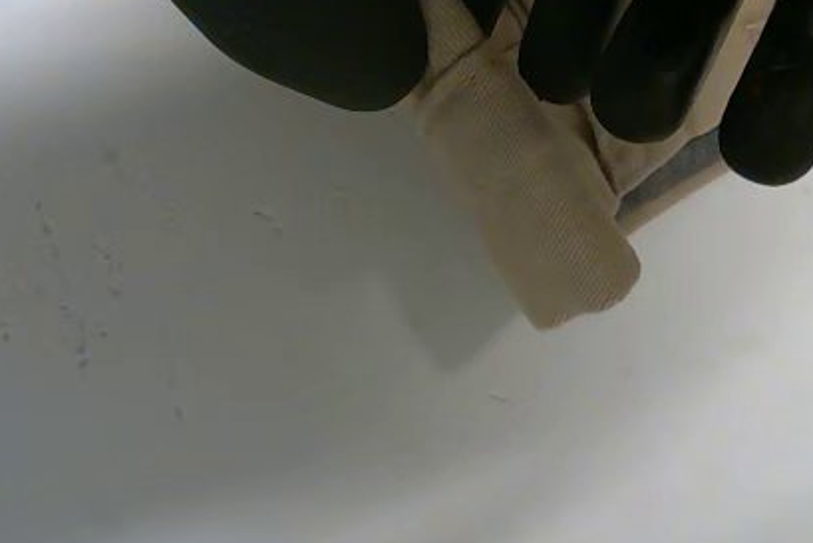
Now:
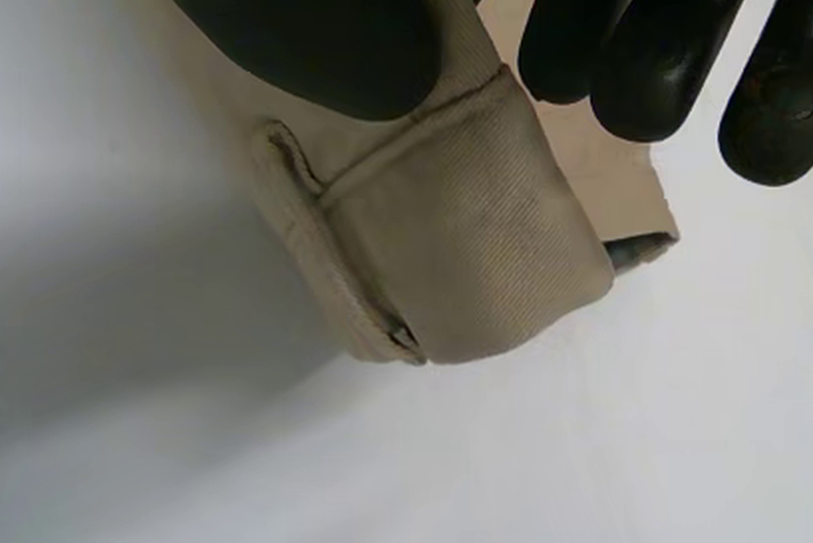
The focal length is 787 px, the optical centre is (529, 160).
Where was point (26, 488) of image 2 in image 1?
[163, 355]
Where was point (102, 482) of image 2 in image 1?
[268, 352]
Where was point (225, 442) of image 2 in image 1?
[438, 303]
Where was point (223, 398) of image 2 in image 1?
[431, 240]
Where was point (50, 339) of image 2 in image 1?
[182, 147]
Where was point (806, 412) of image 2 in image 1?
out of view
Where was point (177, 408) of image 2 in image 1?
[367, 252]
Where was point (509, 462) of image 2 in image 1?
out of view
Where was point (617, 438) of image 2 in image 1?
out of view
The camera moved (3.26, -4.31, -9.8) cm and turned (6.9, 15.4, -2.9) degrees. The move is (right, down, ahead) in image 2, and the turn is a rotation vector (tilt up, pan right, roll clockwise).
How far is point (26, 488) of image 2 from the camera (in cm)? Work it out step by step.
Same point in image 1: (163, 355)
Lens distortion: small
Corrected for the turn = (163, 355) rotated by (-6.9, -15.4, 2.9) degrees = (-180, 480)
Shift in x = -180 - 26 = -206 px
Pixels from centre = -180 - 529 = -709 px
Depth = (focal length × move right - pixels from centre × move ahead) / shift = (787 × 3.26 - (-709) × (-9.8)) / (-206) = (2565.62 - 6948.2) / (-206) = -4382.58 / (-206) = 21.3 cm
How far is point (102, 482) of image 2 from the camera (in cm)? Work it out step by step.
Same point in image 1: (268, 352)
Lens distortion: small
Corrected for the turn = (268, 352) rotated by (-6.9, -15.4, 2.9) degrees = (-29, 471)
Shift in x = -29 - 102 = -131 px
Pixels from centre = -29 - 529 = -558 px
Depth = (focal length × move right - pixels from centre × move ahead) / shift = (787 × 3.26 - (-558) × (-9.8)) / (-131) = (2565.62 - 5468.4) / (-131) = -2902.78 / (-131) = 22.2 cm
